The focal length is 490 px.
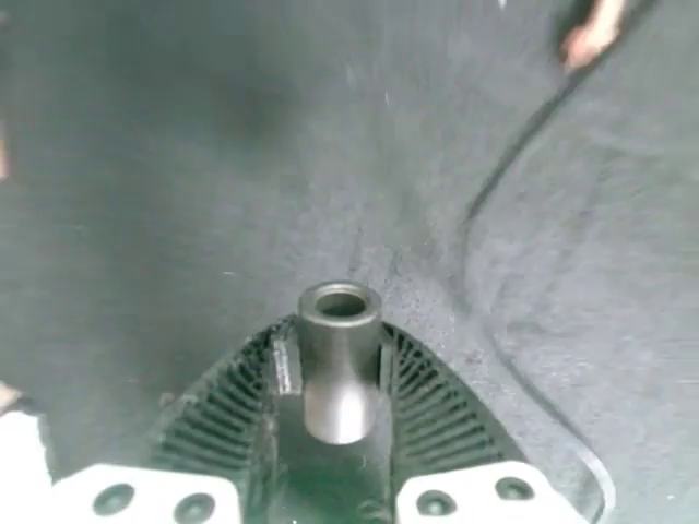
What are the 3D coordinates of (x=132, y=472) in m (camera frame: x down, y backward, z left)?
(0.033, -0.077, 0.033)

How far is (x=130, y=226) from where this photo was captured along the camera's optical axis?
22.6 cm

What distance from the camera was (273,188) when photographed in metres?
0.215

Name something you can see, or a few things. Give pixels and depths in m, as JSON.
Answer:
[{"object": "dark grey cylindrical metal sleeve", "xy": [340, 377], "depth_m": 0.118}]

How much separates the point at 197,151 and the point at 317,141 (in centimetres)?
5.3

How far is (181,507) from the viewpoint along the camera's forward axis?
7.3cm

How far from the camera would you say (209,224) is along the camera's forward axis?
221 millimetres

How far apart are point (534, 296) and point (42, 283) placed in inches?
8.90

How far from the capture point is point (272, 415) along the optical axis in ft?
0.327

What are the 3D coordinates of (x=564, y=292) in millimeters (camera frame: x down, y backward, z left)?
(15, -211, -93)

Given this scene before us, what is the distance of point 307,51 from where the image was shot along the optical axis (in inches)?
7.97

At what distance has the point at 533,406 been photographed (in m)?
0.225

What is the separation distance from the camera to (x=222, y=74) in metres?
0.207

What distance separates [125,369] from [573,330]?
0.682 feet

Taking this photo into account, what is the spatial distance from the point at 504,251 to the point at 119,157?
17.1cm
